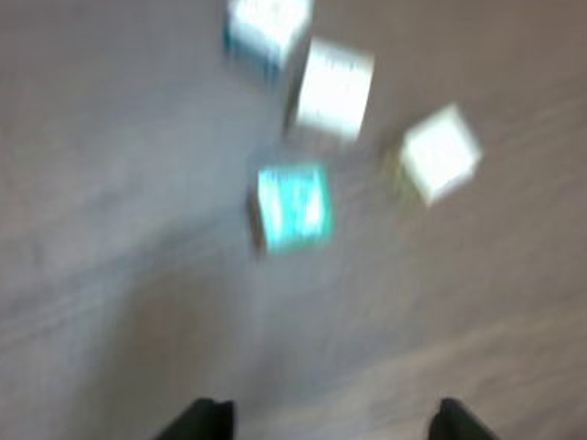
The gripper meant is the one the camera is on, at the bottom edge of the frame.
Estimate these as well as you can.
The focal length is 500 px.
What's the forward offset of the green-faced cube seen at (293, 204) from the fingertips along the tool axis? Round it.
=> Around 13 cm.
